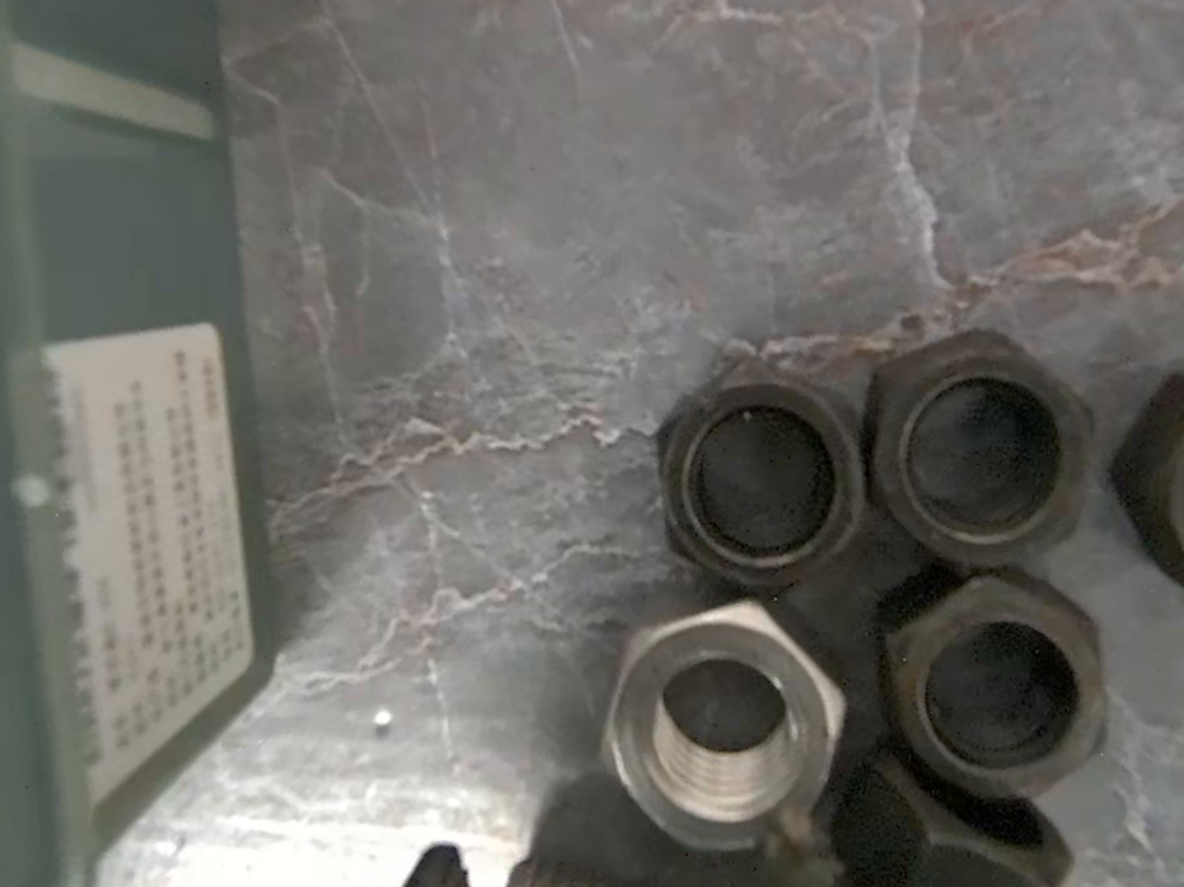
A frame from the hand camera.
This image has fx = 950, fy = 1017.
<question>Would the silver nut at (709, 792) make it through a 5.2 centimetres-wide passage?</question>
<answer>Yes.</answer>
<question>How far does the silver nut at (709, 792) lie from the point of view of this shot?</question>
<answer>10.3 centimetres.</answer>
